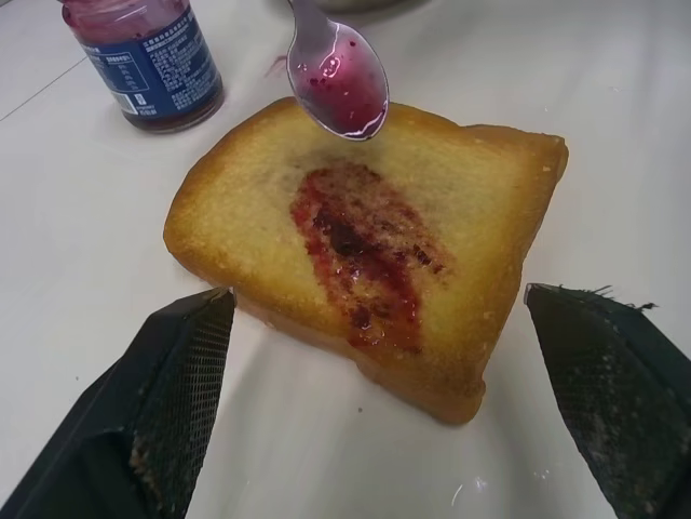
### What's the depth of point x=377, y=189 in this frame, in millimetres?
159 mm

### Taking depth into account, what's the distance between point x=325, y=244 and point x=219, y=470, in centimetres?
7.8 cm

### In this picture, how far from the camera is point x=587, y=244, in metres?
0.157 m

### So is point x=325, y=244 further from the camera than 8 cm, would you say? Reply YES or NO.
YES

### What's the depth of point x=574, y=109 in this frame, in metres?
0.201 m

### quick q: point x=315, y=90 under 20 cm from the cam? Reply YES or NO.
YES

